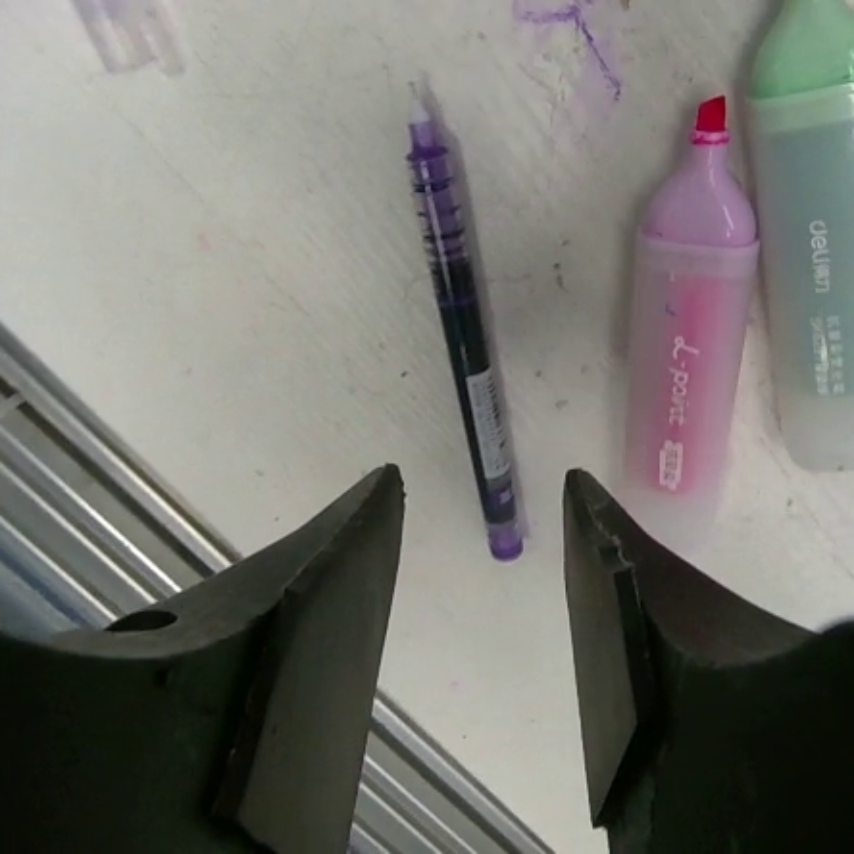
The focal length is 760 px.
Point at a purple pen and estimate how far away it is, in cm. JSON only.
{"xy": [441, 220], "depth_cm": 16.2}
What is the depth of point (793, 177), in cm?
13.2
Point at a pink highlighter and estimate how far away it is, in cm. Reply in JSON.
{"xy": [697, 252], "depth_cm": 14.3}
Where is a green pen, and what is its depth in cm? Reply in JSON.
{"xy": [822, 79], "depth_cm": 12.3}
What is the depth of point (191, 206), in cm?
18.8
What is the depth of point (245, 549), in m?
0.25
